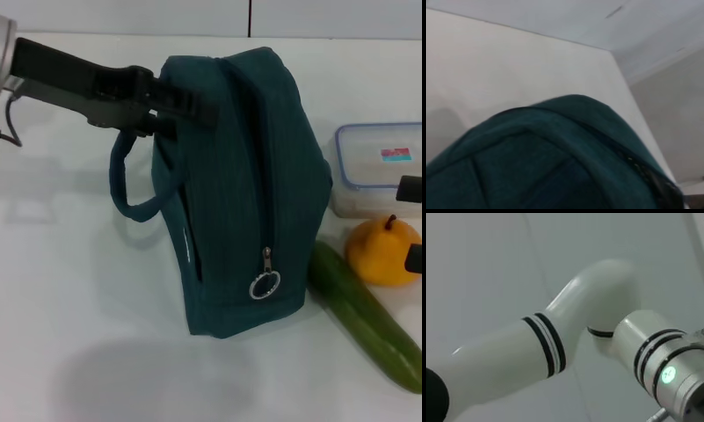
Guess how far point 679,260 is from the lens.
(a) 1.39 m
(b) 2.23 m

(a) 1.39 m

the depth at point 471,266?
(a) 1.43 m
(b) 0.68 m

(a) 1.43 m

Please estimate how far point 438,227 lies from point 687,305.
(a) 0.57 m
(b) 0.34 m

(a) 0.57 m

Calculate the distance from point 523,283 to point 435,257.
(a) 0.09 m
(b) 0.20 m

(b) 0.20 m

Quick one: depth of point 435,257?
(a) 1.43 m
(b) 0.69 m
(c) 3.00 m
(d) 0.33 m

(a) 1.43 m

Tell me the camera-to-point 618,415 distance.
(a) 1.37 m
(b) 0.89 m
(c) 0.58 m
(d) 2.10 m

(a) 1.37 m

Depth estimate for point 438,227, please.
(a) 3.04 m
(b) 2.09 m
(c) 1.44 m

(c) 1.44 m

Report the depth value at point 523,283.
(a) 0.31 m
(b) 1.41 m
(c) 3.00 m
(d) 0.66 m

(b) 1.41 m

